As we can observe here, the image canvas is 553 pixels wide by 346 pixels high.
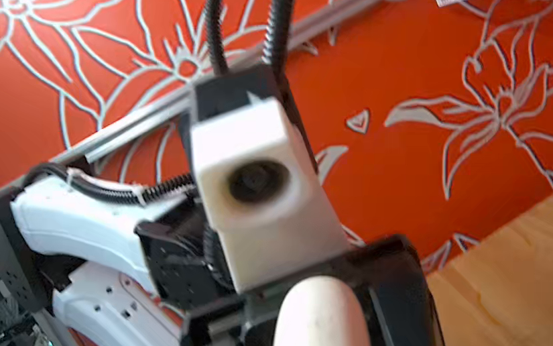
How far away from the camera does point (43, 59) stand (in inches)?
27.04

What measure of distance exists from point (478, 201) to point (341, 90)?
1.030 feet

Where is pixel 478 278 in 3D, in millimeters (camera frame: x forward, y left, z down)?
(650, -304, 145)

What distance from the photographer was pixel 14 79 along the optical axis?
0.690 meters

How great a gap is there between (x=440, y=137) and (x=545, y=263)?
251 millimetres

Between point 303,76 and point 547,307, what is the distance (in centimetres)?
45.4

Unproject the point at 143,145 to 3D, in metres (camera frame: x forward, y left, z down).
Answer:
(0.700, 0.193, -0.041)

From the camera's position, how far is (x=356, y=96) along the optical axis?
2.378 feet

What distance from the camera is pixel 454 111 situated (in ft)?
2.442

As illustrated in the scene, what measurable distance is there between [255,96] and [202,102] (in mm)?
19

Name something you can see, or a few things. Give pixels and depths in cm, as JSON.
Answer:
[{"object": "white charging case", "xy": [325, 338], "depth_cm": 8.6}]

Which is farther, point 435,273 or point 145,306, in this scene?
point 435,273

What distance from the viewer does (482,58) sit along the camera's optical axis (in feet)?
2.403

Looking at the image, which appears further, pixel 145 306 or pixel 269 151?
pixel 145 306

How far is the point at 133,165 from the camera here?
70.5 cm

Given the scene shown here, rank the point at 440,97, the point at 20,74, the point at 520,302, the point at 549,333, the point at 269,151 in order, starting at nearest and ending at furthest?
the point at 269,151 < the point at 549,333 < the point at 520,302 < the point at 20,74 < the point at 440,97

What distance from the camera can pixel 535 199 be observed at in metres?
0.785

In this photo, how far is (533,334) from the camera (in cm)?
50.9
